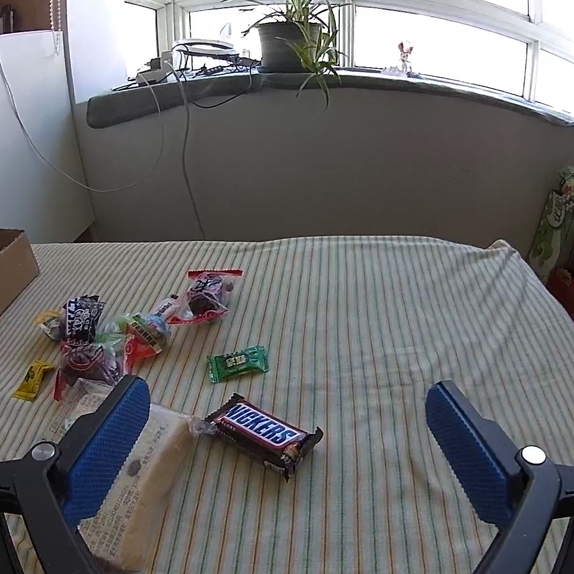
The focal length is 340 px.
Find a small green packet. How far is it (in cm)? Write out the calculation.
Location: (247, 361)
Edge pixels: (208, 370), (267, 357)
Apparent span = √((267 - 208)² + (370 - 357)²) = 60 px
Physical span ≈ 4.7 cm
Depth = focal length · physical span / apparent span = 340 · 4.7 / 60 = 26.6 cm
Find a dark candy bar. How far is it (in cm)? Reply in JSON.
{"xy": [268, 438], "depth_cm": 18.6}
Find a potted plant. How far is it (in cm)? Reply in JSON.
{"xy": [308, 18], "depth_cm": 54.5}
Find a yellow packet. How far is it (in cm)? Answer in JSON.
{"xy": [28, 388], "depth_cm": 22.3}
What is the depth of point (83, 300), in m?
0.298
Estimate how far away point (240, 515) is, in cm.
16.3
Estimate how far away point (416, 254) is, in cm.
37.5
